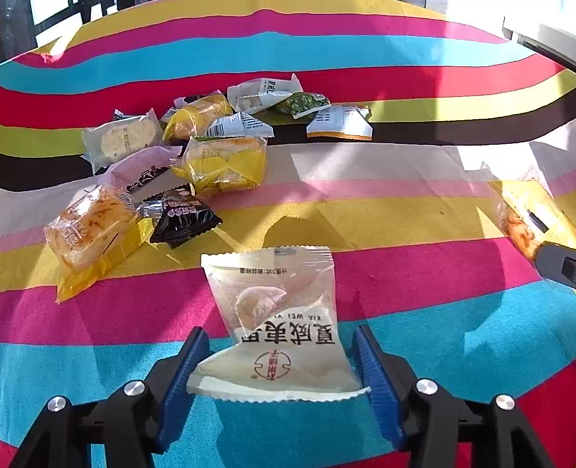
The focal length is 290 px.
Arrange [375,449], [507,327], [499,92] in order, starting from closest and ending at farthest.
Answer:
[375,449]
[507,327]
[499,92]

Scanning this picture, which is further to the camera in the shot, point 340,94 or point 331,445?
point 340,94

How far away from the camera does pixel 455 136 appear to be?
0.27 metres

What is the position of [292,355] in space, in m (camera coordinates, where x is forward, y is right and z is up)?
(0.095, 0.002, -0.043)

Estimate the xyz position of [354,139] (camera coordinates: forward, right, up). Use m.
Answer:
(0.256, 0.062, 0.090)

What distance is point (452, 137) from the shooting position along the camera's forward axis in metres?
0.27

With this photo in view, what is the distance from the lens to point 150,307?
132mm

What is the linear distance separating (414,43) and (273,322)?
440 millimetres

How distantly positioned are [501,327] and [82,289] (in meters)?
0.24

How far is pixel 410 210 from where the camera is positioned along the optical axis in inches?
7.33

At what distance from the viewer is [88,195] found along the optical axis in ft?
0.47

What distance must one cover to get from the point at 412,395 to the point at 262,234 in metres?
0.12

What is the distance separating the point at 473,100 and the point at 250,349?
396mm

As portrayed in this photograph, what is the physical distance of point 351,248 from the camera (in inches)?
6.33

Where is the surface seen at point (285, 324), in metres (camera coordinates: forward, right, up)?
(0.099, -0.001, -0.033)

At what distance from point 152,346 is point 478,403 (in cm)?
13.7

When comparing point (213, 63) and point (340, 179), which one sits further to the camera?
point (213, 63)

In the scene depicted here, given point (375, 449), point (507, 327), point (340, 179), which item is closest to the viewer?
point (375, 449)

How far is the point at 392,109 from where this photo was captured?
29.9 cm

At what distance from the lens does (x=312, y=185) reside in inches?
7.98

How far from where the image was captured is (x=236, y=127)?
201 millimetres

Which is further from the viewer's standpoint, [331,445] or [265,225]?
[265,225]

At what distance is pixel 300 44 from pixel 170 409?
0.40m
